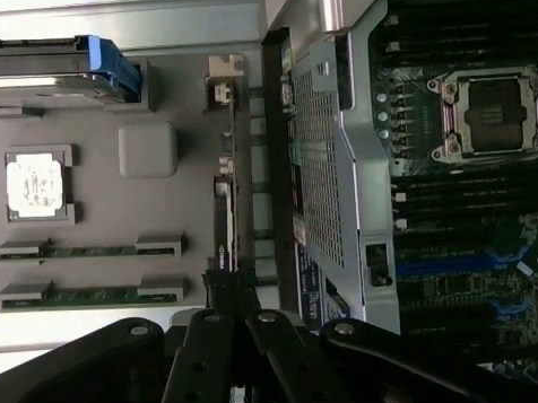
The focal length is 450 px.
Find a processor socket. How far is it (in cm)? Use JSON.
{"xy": [493, 107], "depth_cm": 35.3}
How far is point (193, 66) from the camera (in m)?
0.367
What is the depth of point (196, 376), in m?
0.080
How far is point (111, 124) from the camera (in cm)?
36.2
